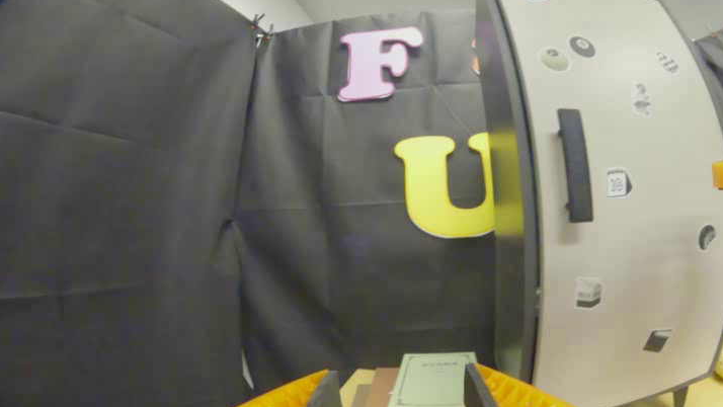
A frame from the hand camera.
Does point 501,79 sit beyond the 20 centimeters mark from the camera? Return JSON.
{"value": true}
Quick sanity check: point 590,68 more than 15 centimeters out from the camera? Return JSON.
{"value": true}
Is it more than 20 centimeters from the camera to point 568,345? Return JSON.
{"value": true}
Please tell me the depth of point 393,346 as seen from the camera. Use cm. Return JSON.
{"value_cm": 87.2}
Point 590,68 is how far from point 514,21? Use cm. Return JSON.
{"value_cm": 14.3}
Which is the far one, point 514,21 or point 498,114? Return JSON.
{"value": "point 498,114"}
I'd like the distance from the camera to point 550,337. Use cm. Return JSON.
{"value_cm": 33.5}
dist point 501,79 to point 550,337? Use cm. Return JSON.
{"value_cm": 42.7}
